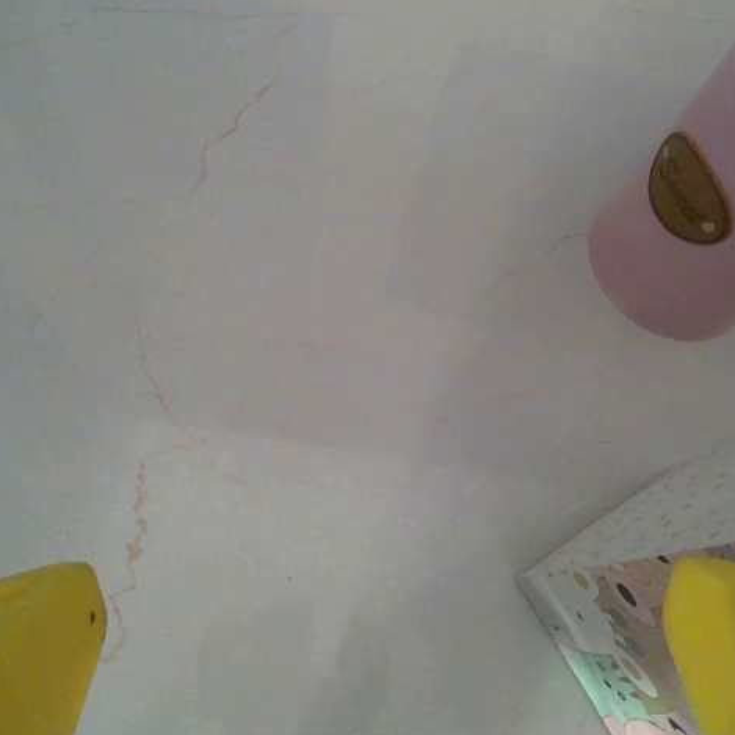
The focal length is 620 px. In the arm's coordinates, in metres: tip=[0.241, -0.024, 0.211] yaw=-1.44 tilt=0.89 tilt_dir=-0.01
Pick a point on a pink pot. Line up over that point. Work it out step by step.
Pink pot: pixel (718, 223)
Where the gripper would land: (311, 627)
Error right in the picture ≈ 0.174 m
Error up in the picture ≈ 0.165 m
Picture right, in the arm's axes = (cos(yaw), sin(yaw)) = (cos(-1.44), sin(-1.44)) = (0.130, -0.991)
Picture up, in the arm's axes = (-sin(yaw), cos(yaw)) = (0.991, 0.130)
Move = error right × picture right + error up × picture up = 0.174 × (0.130, -0.991) + 0.165 × (0.991, 0.130) = (0.186, -0.151) m
New position = tip + move = (0.241, -0.024) + (0.186, -0.151) = (0.427, -0.175) m
Length of the move = √(0.186² + (-0.151)²) = 0.240 m
Lined up already (within 0.02 m)? 0.240 ≥ 0.02, so no
